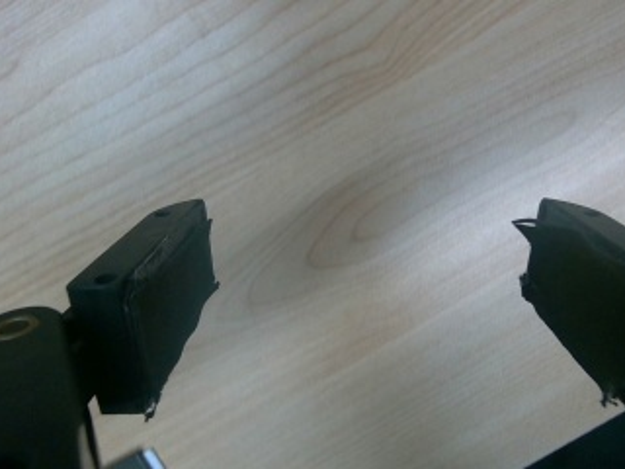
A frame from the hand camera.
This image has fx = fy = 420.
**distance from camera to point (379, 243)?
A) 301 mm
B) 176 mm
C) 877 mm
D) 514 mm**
B)

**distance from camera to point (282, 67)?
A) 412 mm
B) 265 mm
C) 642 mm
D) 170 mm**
D)

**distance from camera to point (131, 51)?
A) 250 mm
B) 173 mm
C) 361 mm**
B)

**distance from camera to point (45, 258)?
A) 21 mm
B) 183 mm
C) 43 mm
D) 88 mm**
B)

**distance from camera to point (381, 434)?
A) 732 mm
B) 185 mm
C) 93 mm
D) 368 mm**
B)

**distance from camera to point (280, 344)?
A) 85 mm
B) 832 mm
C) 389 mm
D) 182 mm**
D)

